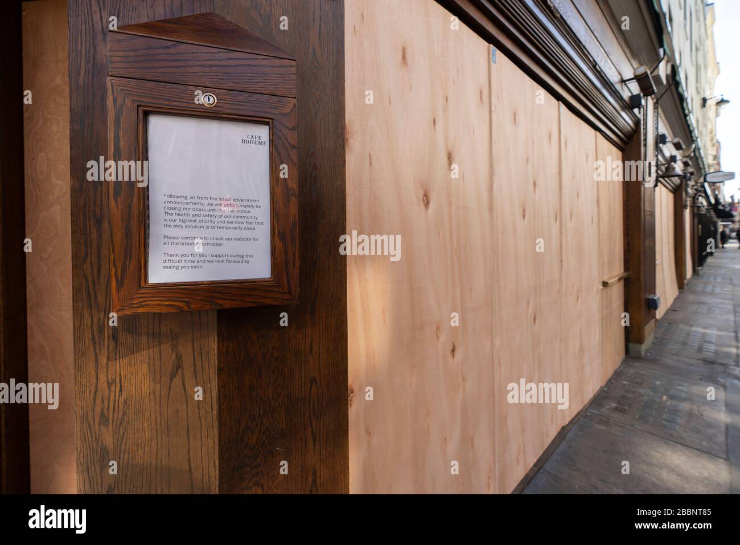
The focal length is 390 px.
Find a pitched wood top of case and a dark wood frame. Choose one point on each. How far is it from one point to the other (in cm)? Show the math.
Pitched wood top of case: pixel (206, 34), depth ≈ 76.6 cm
Dark wood frame: pixel (135, 200), depth ≈ 72.5 cm
Gap across the image ≈ 35.1 cm
Depth gap = 76.6 - 72.5 = 4.1 cm
Straight-line distance = √(gap across the image² + depth gap²) = √(35.1² + 4.1²) = 35.3 cm
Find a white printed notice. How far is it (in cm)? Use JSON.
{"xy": [208, 200], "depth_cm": 75.8}
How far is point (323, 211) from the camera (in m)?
0.909
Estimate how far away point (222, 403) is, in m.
0.806
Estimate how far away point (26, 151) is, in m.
1.011
